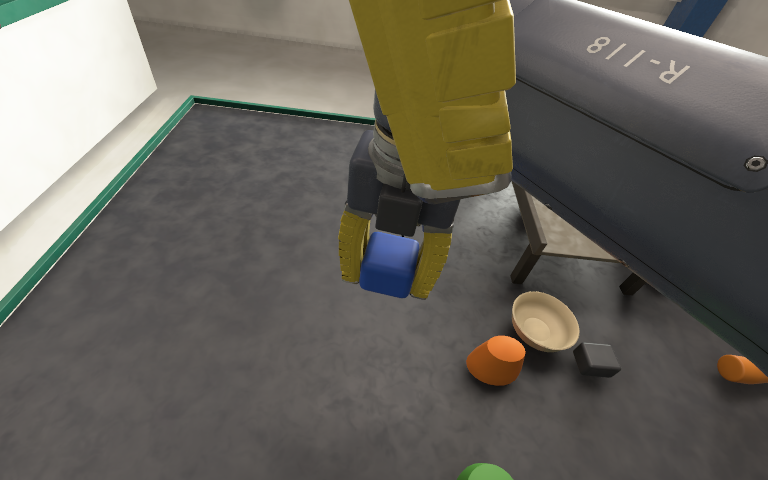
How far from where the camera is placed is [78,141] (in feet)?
7.017

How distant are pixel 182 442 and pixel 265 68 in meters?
3.631

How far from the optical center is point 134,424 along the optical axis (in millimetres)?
533

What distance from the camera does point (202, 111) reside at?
115.1cm

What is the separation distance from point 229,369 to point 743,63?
674mm

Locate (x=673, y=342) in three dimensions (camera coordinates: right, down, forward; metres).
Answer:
(0.601, 0.213, 0.745)

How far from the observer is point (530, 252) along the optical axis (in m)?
0.731

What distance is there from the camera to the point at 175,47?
3561 mm

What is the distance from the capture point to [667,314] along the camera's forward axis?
31.27 inches

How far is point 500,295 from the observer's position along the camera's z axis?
2.551ft

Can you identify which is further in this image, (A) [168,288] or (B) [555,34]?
(A) [168,288]

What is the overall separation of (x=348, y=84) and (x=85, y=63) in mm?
1985

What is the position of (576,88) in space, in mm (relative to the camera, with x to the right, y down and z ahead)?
(67, -52, 124)

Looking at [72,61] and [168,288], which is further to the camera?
[72,61]

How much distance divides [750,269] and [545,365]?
2.157ft

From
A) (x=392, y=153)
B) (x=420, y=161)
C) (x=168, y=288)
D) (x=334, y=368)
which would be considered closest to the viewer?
(x=420, y=161)

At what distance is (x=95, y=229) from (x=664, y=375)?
1199mm

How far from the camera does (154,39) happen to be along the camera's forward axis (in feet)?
11.926

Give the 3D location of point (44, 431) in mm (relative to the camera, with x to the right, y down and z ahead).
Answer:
(-486, 274, 514)

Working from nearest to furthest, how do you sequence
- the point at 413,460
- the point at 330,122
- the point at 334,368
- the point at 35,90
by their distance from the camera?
the point at 413,460
the point at 334,368
the point at 330,122
the point at 35,90

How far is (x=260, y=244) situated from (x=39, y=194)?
6.386 feet

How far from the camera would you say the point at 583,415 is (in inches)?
24.36

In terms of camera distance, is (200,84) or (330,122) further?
(200,84)
